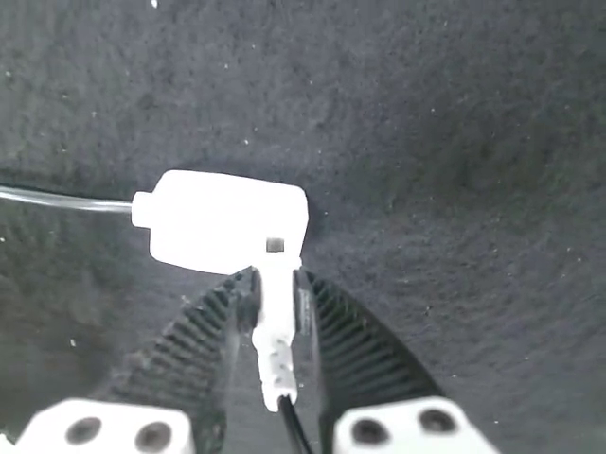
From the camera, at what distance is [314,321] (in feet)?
0.351

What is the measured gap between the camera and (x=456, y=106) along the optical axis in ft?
0.408

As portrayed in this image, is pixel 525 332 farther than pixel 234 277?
Yes

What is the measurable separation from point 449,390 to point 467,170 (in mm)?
121

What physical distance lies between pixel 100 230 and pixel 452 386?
0.169 metres

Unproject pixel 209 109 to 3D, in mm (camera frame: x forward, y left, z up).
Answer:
(128, 26, 33)

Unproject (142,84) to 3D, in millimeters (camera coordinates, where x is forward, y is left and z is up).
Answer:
(124, 45, 39)

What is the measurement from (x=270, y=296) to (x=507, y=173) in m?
0.084

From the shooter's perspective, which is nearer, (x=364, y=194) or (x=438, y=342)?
(x=364, y=194)

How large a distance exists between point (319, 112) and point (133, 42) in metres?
0.055

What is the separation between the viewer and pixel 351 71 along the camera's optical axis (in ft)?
0.392

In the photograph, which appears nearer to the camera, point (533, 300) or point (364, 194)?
point (364, 194)

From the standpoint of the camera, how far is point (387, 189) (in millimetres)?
142

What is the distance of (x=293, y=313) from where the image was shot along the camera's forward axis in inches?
4.93

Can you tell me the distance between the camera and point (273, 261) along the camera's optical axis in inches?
5.26

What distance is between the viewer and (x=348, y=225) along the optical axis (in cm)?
15.1

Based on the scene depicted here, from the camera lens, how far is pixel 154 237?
0.143 metres
